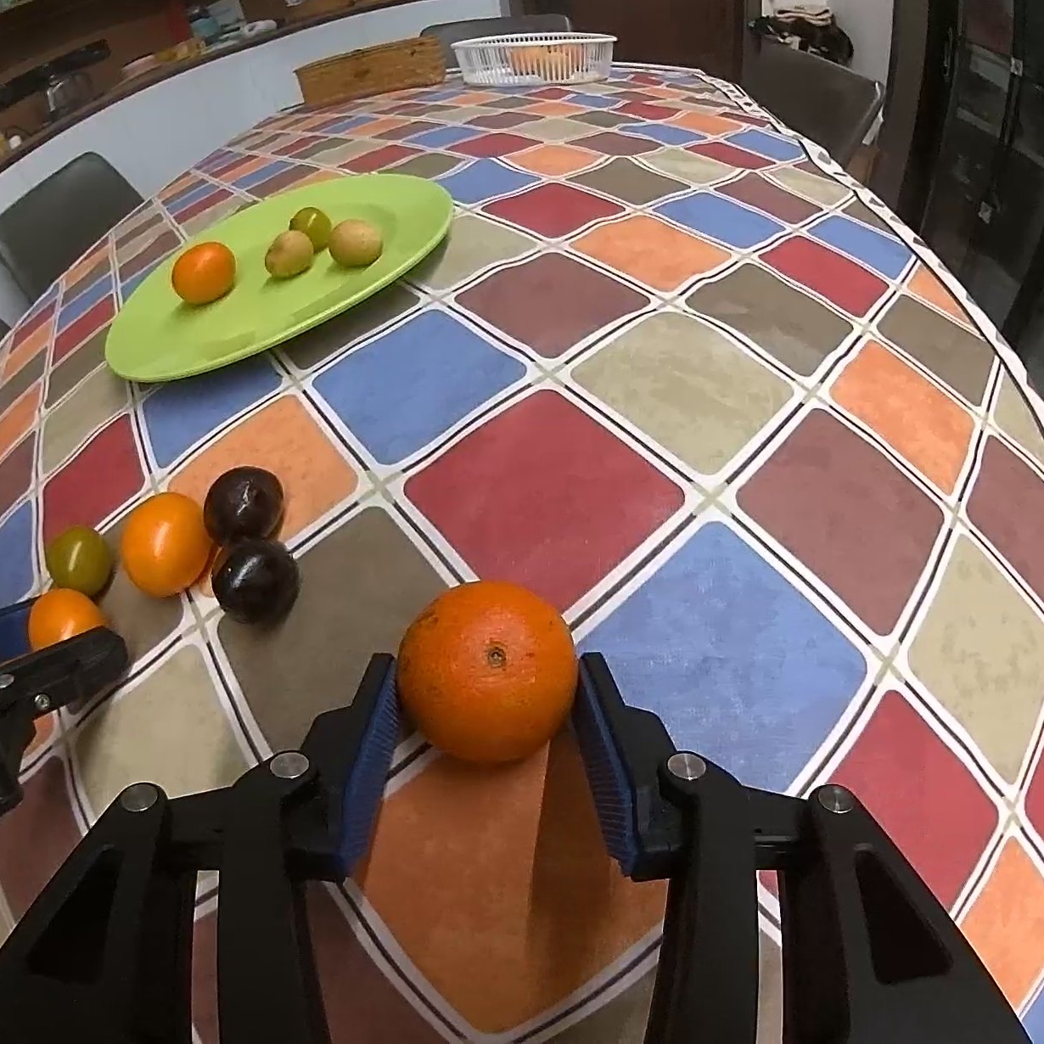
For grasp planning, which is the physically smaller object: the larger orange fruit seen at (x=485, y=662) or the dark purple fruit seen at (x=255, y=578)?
the dark purple fruit

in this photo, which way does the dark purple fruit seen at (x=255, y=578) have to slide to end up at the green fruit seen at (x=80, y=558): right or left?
left

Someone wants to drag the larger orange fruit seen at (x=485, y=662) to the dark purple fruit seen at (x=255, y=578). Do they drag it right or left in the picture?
left

